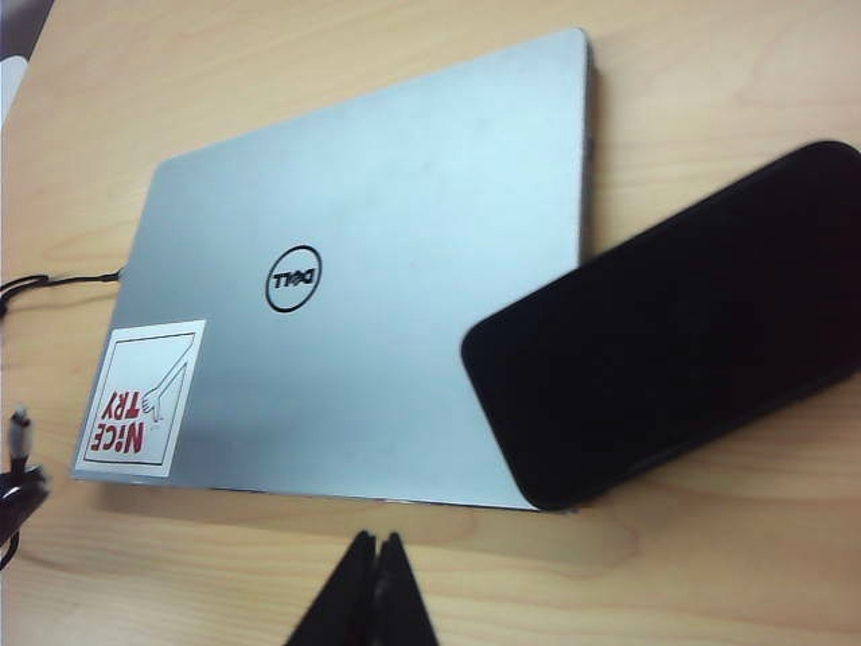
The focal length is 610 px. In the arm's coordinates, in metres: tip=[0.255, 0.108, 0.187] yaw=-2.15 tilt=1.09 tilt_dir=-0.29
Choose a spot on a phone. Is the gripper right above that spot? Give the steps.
Phone: pixel (680, 325)
Going straight down, the gripper lands at: (628, 603)
Gap right in the image ≈ 0.036 m
Gap up in the image ≈ 0.091 m
Image right, in the arm's axes = (cos(yaw), sin(yaw)) = (cos(-2.15), sin(-2.15)) = (-0.547, -0.837)
Image up, in the arm's axes = (-sin(yaw), cos(yaw)) = (0.837, -0.547)
Move = gap right × image right + gap up × image up = 0.036 × (-0.547, -0.837) + 0.091 × (0.837, -0.547) = (0.056, -0.080) m
Target = tip + move = (0.255, 0.108) + (0.056, -0.080) = (0.311, 0.028) m
Distance to move = √(0.056² + (-0.080)²) = 0.098 m
Lined up (within 0.02 m)? 0.098 ≥ 0.02, so no
